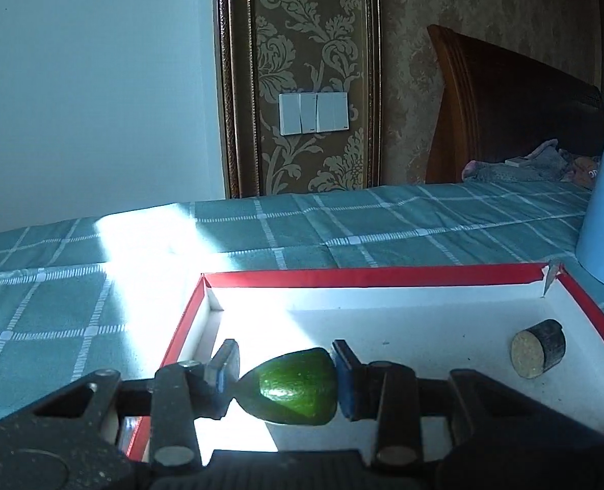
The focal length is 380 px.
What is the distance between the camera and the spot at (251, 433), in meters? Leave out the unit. 0.198
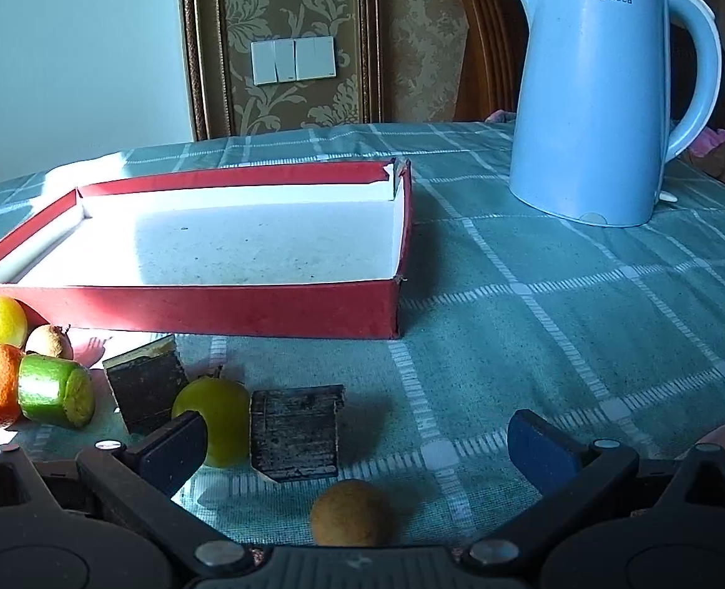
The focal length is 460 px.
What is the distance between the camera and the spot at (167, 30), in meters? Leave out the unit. 0.740
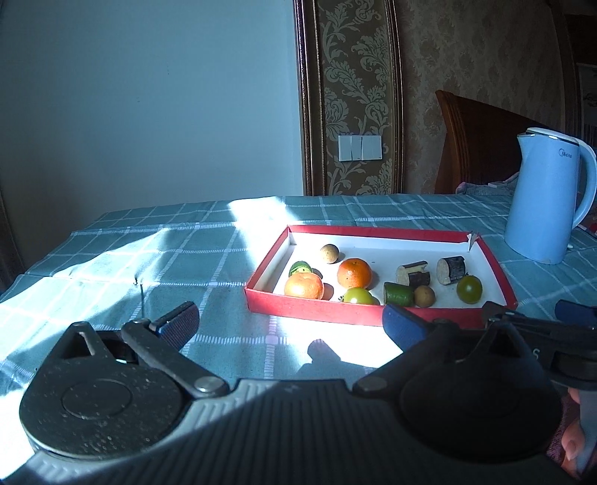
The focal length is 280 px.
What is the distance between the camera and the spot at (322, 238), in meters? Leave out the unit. 0.449
